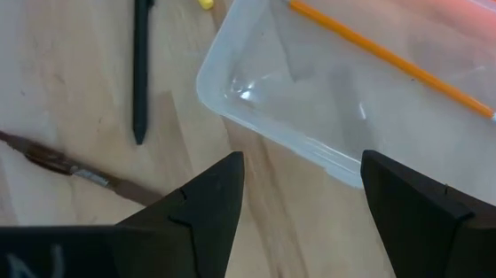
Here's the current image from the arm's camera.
Looking at this photo's reflection in a mirror, which side of the picture is the black pen at (140,33) on, left or right?
A. right
B. left
Answer: A. right
Are both of these false from the camera's view: 'the black pen at (140,33) is right of the gripper' and 'the gripper is left of the black pen at (140,33)'?
A. no
B. yes
Answer: B. yes
Would cropping away the left half of the photo leave the brown pen at (44,157) in it?
A. no
B. yes
Answer: A. no
